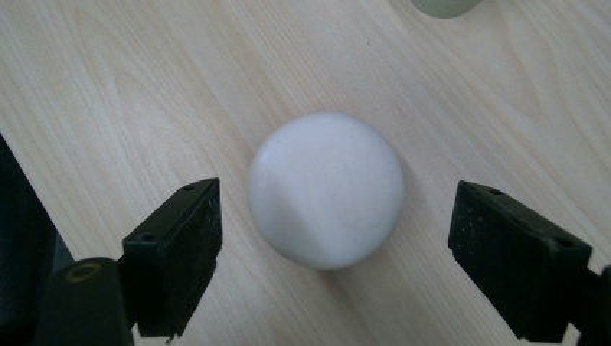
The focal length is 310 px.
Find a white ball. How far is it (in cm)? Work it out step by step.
Location: (327, 183)
Edge pixels: (270, 245), (379, 136)
Span in the image = √((379 − 270)² + (245 − 136)²) = 154 px
Physical span ≈ 6.2 cm
Distance = focal length × physical span ÷ span in the image = 310 × 6.2 ÷ 154 = 12.5 cm
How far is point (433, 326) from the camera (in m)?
0.153
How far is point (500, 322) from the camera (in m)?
0.153
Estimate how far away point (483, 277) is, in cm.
8.1
